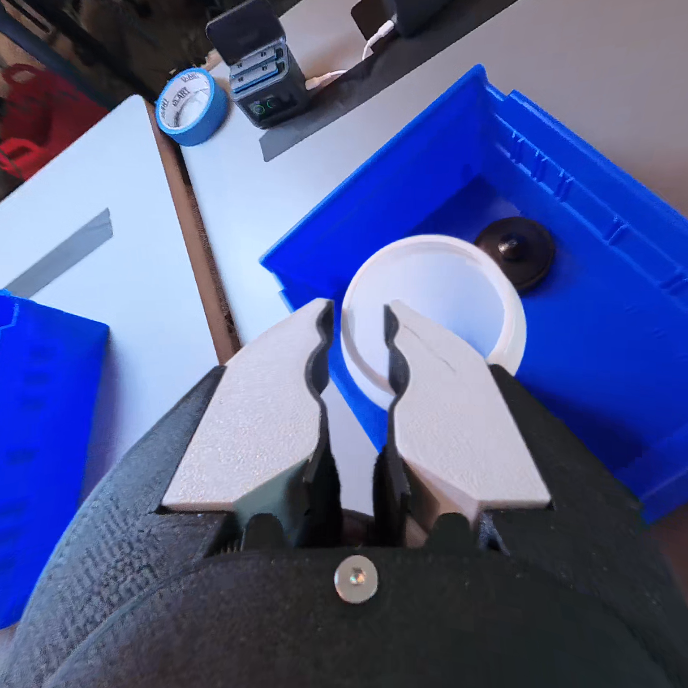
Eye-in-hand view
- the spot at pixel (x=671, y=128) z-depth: 27.5 cm
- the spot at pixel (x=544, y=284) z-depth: 29.4 cm
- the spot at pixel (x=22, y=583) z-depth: 35.1 cm
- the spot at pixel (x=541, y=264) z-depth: 27.9 cm
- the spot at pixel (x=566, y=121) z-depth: 30.7 cm
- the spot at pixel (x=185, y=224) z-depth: 42.5 cm
